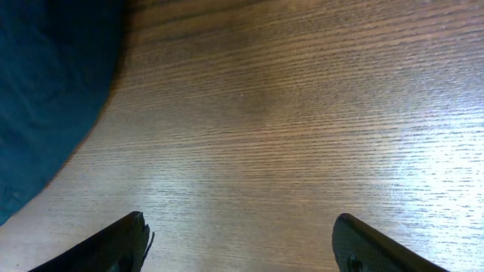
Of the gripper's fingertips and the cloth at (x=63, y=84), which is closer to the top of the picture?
the cloth at (x=63, y=84)
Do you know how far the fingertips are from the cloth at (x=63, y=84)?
approx 153 mm
